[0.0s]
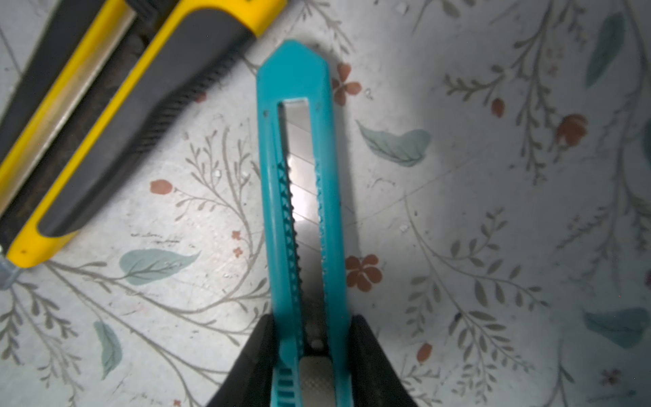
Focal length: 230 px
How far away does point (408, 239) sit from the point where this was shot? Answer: approximately 3.6 inches
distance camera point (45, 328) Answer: approximately 3.8 inches
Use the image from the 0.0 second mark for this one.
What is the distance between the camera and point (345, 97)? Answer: approximately 3.2 inches
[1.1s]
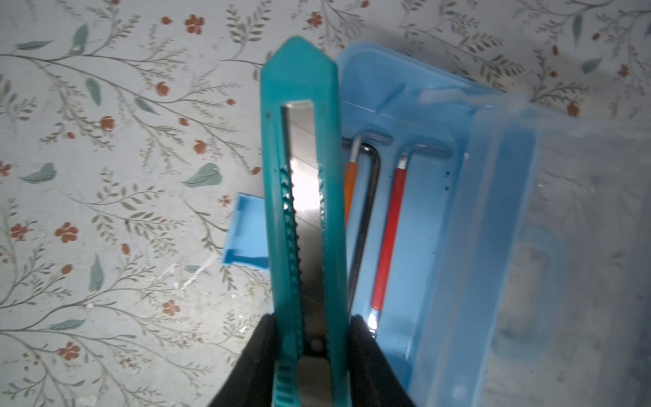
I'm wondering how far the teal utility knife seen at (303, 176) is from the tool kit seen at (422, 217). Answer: approximately 7.5 inches
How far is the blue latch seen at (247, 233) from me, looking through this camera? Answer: approximately 6.3 inches
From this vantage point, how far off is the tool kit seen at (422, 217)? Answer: approximately 9.0 inches
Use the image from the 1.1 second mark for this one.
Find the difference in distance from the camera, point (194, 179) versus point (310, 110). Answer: approximately 5.2 inches
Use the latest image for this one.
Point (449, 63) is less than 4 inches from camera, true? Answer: no
